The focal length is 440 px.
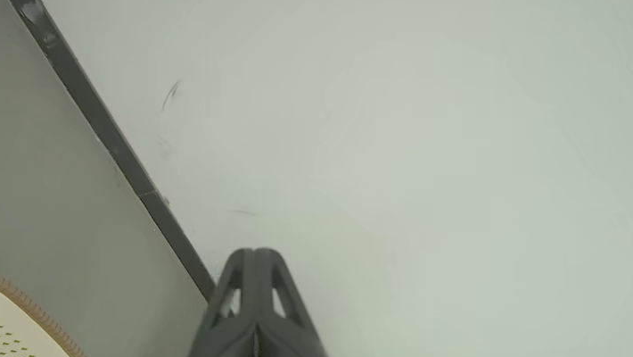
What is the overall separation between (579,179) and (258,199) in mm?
594

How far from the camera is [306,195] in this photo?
0.886 metres

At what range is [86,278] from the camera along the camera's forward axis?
2.260 ft

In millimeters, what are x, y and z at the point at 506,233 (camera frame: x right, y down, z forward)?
(375, 111, 900)

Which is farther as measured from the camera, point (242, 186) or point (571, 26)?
point (242, 186)

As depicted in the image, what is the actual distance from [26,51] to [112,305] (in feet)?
1.544

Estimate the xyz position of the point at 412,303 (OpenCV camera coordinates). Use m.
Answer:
(0.222, 0.291, 1.013)

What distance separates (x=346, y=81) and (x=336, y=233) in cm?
31.9

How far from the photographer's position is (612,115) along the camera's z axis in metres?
0.775

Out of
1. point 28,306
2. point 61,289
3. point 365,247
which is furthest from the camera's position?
point 365,247

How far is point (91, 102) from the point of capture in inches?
31.63

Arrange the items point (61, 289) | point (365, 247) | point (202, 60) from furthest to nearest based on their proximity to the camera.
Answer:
1. point (365, 247)
2. point (202, 60)
3. point (61, 289)

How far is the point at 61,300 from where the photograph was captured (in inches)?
24.57

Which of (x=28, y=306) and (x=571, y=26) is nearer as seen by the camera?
(x=28, y=306)

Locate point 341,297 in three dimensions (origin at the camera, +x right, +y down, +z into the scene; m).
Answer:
(0.058, 0.282, 1.018)

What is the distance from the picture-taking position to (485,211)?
2.893ft

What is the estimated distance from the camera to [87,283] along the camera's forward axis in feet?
2.261

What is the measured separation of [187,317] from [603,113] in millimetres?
886

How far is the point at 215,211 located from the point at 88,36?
1.338ft

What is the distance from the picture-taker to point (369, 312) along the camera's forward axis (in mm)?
1034

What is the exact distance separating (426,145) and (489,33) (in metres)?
0.200

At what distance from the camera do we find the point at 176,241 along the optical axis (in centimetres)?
96.4
